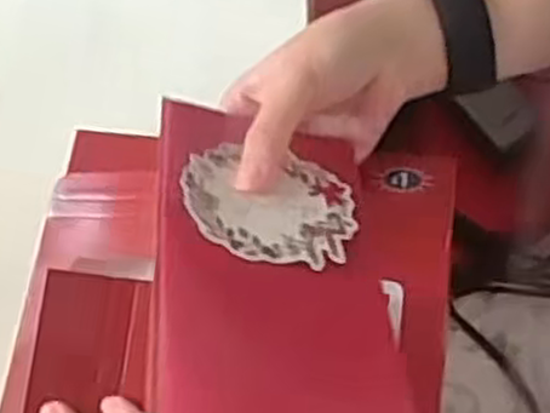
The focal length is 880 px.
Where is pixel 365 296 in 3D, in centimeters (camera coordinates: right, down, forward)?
(3.4, 3.4, 33.5)

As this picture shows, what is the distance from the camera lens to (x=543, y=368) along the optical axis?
1.674 ft

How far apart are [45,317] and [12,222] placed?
0.122 meters

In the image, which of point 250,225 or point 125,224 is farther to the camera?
point 125,224

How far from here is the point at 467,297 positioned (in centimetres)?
57.8

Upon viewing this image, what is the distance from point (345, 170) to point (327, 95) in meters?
0.049

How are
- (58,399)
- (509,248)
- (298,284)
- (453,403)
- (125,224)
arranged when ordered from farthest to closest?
(509,248), (453,403), (125,224), (58,399), (298,284)

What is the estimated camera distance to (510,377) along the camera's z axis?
51.5 centimetres

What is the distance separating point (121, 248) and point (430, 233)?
14.3cm

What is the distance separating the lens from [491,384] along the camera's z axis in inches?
20.22

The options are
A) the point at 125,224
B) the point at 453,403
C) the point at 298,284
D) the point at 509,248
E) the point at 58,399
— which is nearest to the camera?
the point at 298,284

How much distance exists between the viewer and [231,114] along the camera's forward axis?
40.4 centimetres

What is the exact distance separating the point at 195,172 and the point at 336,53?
81 millimetres

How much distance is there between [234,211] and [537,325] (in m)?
0.261

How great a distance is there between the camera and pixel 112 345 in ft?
1.285

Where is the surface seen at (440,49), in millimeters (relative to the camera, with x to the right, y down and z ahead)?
(78, -74, 409)

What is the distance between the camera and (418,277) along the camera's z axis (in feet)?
1.310

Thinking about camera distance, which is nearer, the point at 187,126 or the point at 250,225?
the point at 250,225

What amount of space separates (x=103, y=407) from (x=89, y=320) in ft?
0.124

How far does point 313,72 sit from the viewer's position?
377mm

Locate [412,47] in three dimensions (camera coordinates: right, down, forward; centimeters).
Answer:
(6.4, -7.4, 40.5)

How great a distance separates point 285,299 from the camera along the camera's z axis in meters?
0.330

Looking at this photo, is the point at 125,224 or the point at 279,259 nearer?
the point at 279,259
